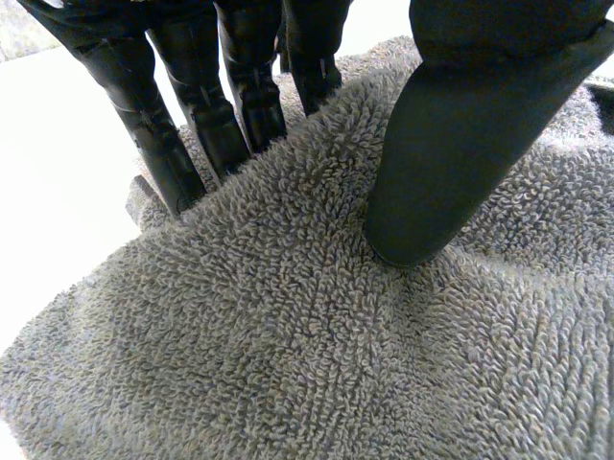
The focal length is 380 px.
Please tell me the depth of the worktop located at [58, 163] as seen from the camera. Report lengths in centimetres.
The camera is 38.0cm from the worktop located at [58, 163].
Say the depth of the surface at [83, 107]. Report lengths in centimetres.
44.9cm.
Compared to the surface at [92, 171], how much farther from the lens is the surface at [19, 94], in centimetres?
Looks like 9.7cm.
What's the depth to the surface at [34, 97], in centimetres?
46.9cm.
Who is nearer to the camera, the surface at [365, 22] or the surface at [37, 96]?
The surface at [37, 96] is nearer.
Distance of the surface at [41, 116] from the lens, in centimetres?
43.2cm or so.
